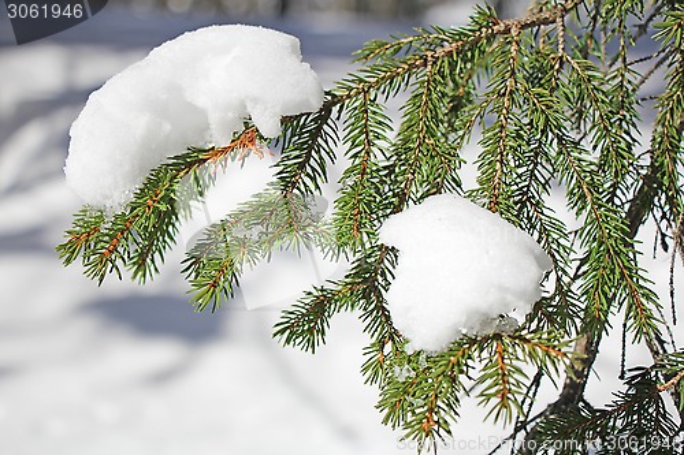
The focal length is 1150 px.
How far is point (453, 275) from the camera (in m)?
0.548
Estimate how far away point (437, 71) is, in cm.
66.7
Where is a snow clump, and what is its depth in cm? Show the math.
Position in the image: (185, 107)
Opposite edges: (64, 167), (297, 49)
Apparent span = √((297 - 64)² + (167 - 49)²) = 261 px
Actual span ≈ 14.0 cm
Distance = focal length · actual span / apparent span = 1150 · 14.0 / 261 = 61.7 cm
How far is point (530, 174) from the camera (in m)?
0.657
